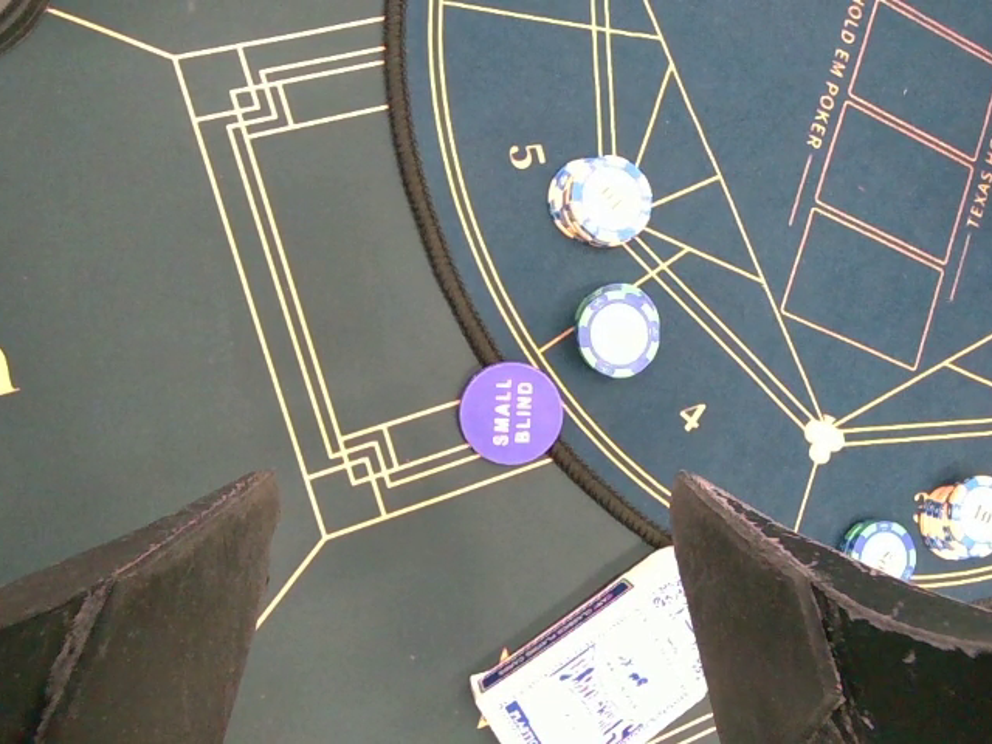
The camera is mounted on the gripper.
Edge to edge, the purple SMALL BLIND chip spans 5 centimeters.
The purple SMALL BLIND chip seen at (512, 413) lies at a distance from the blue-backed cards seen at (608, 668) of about 12 centimeters.
